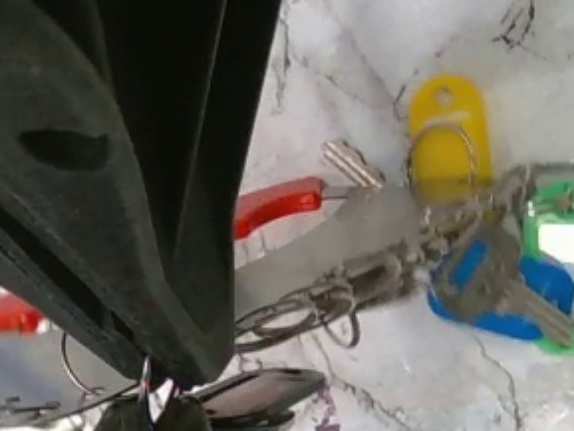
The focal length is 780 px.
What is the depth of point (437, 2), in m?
0.221
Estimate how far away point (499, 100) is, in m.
0.218
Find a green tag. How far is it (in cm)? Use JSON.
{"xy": [571, 215], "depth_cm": 20.6}
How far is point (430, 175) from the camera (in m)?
0.229
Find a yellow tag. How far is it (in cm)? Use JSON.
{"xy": [451, 163], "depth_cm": 22.5}
